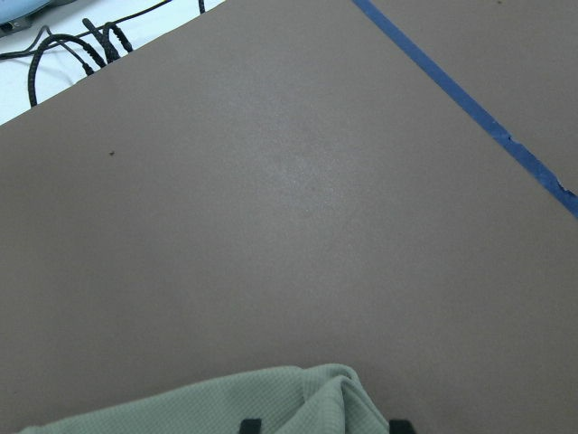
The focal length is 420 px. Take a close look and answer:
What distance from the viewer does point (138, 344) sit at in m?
0.23

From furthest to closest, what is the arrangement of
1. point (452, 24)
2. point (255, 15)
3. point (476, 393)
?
1. point (255, 15)
2. point (452, 24)
3. point (476, 393)

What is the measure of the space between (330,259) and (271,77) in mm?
142

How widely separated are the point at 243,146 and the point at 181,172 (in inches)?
1.73

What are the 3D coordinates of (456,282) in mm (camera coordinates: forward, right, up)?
(223, 89, -36)

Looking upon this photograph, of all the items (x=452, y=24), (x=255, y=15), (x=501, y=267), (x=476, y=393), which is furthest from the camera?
(x=255, y=15)

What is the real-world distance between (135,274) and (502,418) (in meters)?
0.21

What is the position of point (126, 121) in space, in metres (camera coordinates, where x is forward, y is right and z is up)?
(0.299, -0.117, 0.067)

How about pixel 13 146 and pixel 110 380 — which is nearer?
pixel 110 380

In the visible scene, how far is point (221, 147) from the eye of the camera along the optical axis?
278 mm

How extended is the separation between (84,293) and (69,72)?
330 mm

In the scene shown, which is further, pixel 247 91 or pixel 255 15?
pixel 255 15

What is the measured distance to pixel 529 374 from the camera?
20.1cm

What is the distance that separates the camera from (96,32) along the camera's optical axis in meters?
0.35

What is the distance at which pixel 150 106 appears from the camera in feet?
0.99

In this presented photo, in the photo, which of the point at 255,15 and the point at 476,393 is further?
the point at 255,15

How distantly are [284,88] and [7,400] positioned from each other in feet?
0.83

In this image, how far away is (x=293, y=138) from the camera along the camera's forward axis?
0.27 meters

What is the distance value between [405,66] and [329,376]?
207 millimetres

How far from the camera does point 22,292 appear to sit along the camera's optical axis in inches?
10.02

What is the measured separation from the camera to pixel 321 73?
29.3 cm

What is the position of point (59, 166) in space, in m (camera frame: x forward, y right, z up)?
(0.290, -0.161, 0.034)

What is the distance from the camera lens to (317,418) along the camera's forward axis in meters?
0.18
